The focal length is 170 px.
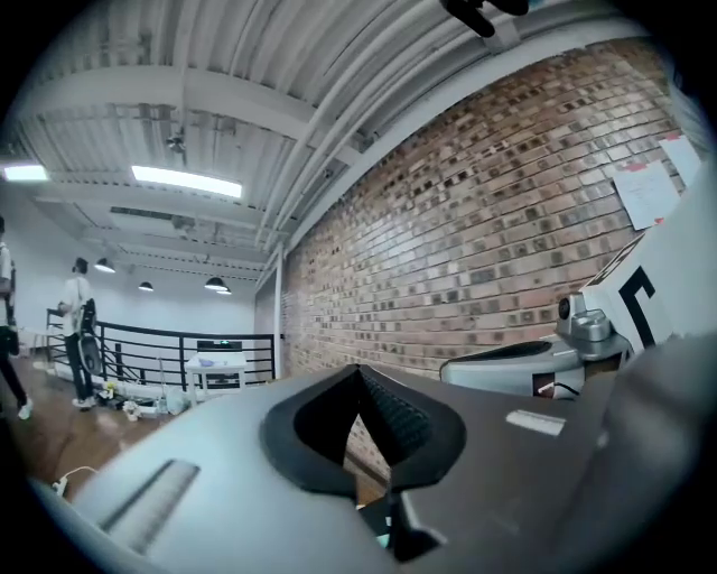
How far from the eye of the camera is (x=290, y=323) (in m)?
2.389

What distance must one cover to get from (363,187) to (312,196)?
1.439m

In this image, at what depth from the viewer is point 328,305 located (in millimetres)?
1516

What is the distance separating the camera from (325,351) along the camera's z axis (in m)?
1.491

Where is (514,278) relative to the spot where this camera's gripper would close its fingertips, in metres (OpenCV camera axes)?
(0.539, -0.072, 0.359)

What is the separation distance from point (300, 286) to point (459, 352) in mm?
1972

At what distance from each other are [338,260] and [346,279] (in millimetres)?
226

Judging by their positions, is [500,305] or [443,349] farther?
[443,349]

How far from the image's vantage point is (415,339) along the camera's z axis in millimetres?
788

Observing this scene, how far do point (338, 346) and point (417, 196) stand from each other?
120.9 centimetres

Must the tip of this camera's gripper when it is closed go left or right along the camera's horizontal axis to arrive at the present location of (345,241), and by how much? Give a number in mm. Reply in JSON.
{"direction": "left", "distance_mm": 117}

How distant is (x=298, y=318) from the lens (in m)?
2.119

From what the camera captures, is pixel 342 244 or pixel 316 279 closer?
pixel 342 244

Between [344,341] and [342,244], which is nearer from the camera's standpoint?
[344,341]

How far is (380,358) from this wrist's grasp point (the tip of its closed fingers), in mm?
937

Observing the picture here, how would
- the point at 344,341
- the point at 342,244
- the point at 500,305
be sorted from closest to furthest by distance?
the point at 500,305
the point at 344,341
the point at 342,244

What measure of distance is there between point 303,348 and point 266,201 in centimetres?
227.2

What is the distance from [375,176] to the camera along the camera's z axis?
1.179 metres

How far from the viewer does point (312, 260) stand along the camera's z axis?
6.419 feet

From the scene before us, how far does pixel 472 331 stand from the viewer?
572mm

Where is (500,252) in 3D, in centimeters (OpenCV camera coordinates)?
(53.7, -11.9, 52.7)

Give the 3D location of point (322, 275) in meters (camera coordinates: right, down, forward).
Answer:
(-0.370, -0.090, 1.695)

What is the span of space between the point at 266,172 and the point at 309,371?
250.1 centimetres

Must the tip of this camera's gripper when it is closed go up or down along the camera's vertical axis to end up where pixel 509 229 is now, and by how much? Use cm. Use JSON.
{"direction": "up", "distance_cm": 26.1}

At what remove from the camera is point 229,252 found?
3624 millimetres

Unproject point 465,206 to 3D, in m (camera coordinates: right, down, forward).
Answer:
(0.471, -0.341, 0.635)

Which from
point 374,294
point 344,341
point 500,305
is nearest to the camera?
point 500,305
